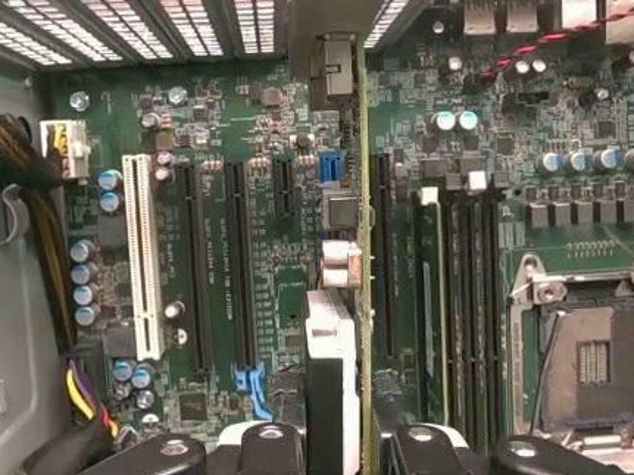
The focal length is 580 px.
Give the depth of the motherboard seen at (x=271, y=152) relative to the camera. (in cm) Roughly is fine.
25 cm.
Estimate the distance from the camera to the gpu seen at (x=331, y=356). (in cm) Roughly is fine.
13 cm.
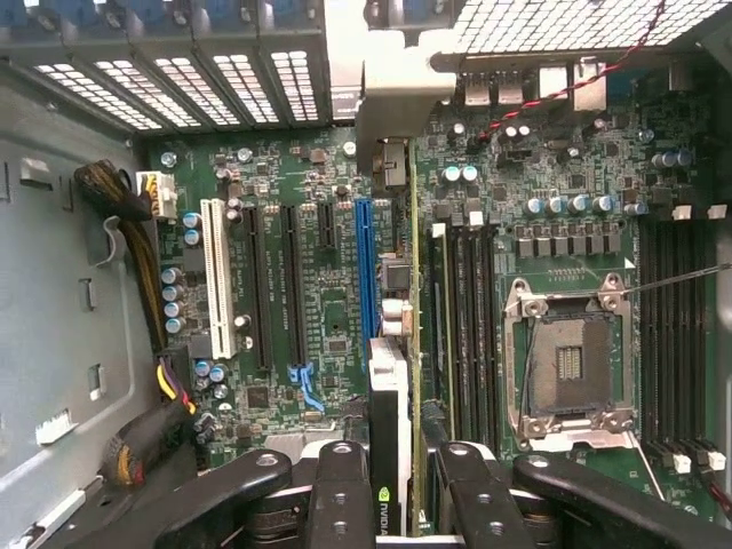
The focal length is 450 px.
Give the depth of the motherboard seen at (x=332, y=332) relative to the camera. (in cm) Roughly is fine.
26 cm.
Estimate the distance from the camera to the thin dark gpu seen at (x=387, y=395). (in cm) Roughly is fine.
13 cm.
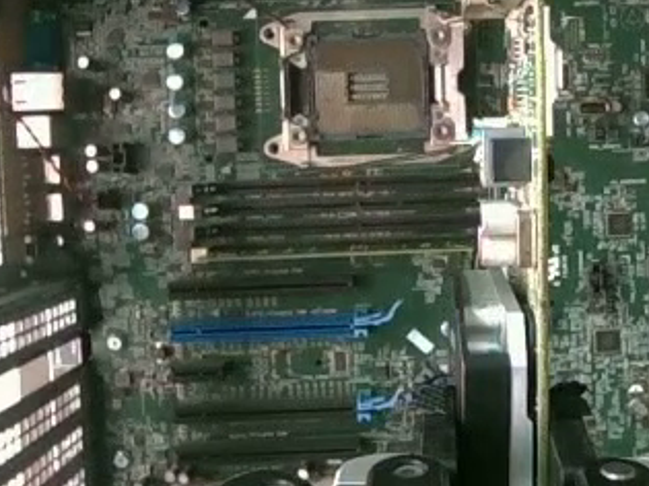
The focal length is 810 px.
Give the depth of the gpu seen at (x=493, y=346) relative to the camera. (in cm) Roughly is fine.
13 cm.
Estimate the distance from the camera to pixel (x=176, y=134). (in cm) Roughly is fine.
40 cm.
